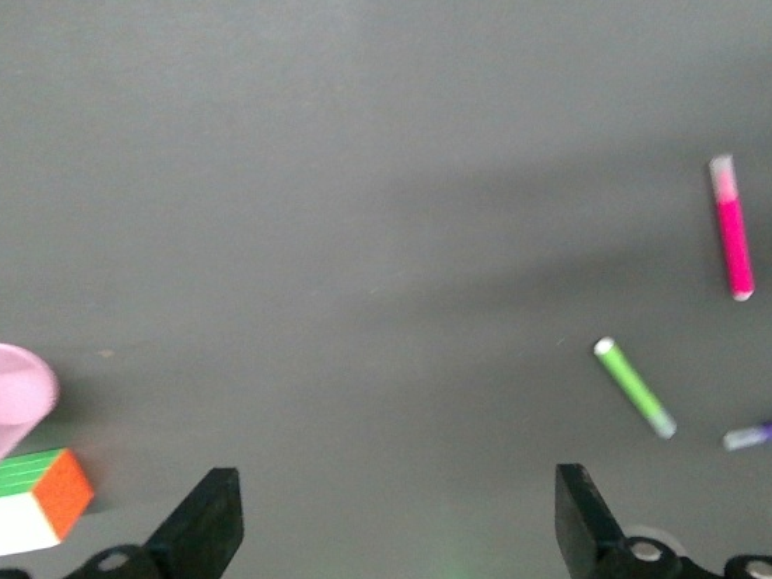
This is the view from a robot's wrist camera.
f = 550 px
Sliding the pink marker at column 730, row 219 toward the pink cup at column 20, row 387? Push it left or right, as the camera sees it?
left
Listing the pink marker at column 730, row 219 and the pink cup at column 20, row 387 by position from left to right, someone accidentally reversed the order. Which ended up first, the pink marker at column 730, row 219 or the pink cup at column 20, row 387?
the pink marker
